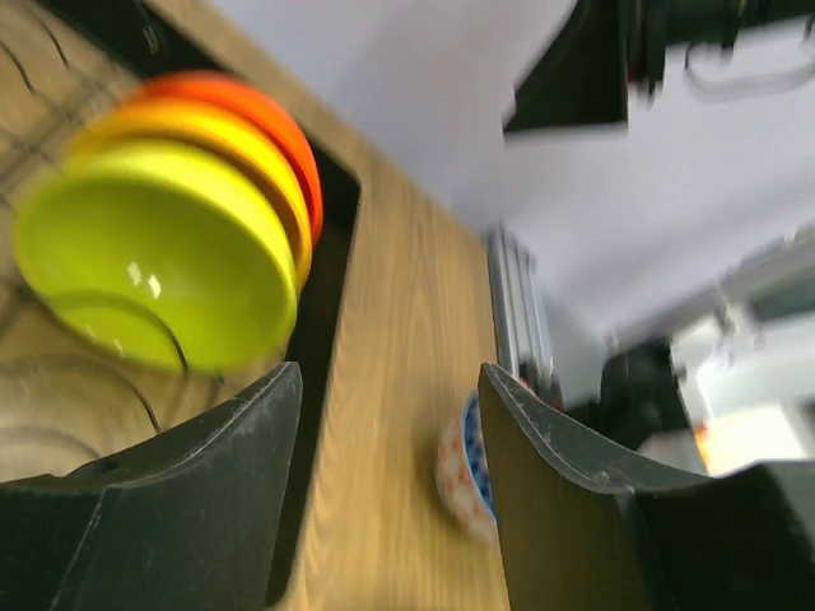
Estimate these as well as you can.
Operator: Which way must you shift to be aligned with the orange bowl at (219,89): left or right?
[A] left [B] right
Robot: [A] left
Operator: Operator question: is the glossy yellow bowl at (148,241) on the right of the gripper?
[A] No [B] Yes
Robot: [A] No
Operator: Estimate how much forward motion is left before the fingertips come level with the orange bowl at (219,89).
[A] 13.9 cm [B] 52.5 cm [C] 27.0 cm [D] 102.1 cm
Robot: [A] 13.9 cm
Operator: How far must I push the gripper forward so the fingertips line up with the glossy yellow bowl at (148,241)?
[A] 17.2 cm [B] 6.6 cm [C] 10.7 cm [D] 4.1 cm
Robot: [B] 6.6 cm
